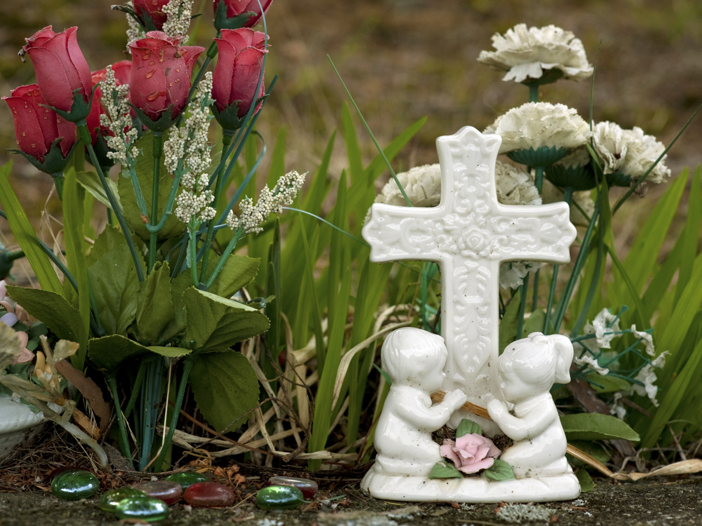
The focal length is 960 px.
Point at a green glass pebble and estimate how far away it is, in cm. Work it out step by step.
Location: (142, 508)
Opposite edges: (115, 508), (167, 509)
Apparent size = √((167 − 115)² + (509 − 508)²) = 52 px
True size ≈ 2.5 cm
Depth = focal length × true size ÷ apparent size = 960 × 2.5 ÷ 52 = 46.2 cm
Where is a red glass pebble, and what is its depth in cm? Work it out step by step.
Location: (209, 495)
Opposite edges: (185, 494), (234, 496)
Apparent size = √((234 − 185)² + (496 − 494)²) = 49 px
True size ≈ 2.5 cm
Depth = focal length × true size ÷ apparent size = 960 × 2.5 ÷ 49 = 49.0 cm
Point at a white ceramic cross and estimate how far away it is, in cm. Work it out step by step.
Location: (469, 250)
Opposite edges: (464, 415), (466, 125)
Apparent size = √((466 − 464)² + (415 − 125)²) = 290 px
True size ≈ 16.4 cm
Depth = focal length × true size ÷ apparent size = 960 × 16.4 ÷ 290 = 54.3 cm
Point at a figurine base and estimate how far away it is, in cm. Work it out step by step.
Location: (471, 488)
Opposite edges: (360, 487), (579, 490)
Apparent size = √((579 − 360)² + (490 − 487)²) = 219 px
True size ≈ 11.7 cm
Depth = focal length × true size ÷ apparent size = 960 × 11.7 ÷ 219 = 51.3 cm
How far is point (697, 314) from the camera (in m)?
0.600
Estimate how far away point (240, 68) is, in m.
0.492
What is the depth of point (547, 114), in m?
0.540
